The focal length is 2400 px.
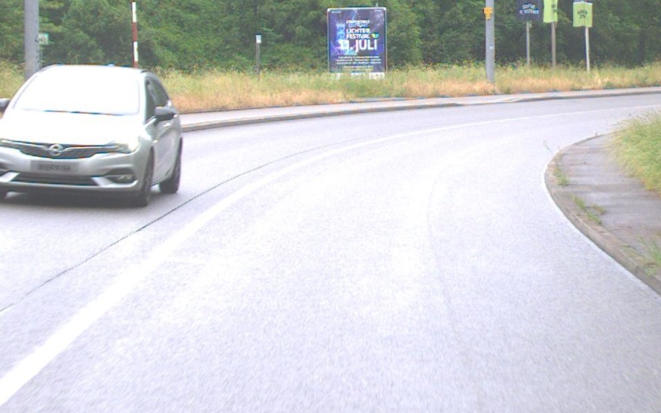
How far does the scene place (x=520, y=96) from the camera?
74.2 metres

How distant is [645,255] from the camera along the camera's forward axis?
20700 millimetres

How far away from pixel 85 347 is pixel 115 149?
12423 mm

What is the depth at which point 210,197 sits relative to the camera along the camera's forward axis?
27.3 metres

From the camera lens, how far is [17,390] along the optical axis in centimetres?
1167

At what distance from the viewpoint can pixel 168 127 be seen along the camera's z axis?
2603 cm

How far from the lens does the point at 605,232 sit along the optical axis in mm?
24611

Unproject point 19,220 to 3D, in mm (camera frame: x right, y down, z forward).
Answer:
(-2929, 126, 22714)

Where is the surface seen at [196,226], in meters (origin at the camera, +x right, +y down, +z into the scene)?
(-1.27, 0.19, 22.80)

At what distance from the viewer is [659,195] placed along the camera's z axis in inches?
1181

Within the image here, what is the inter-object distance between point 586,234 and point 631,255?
107 inches

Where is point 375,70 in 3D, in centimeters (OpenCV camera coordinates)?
(146, -438, 7769)

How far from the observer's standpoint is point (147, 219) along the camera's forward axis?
23500 millimetres

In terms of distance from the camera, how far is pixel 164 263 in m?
18.7
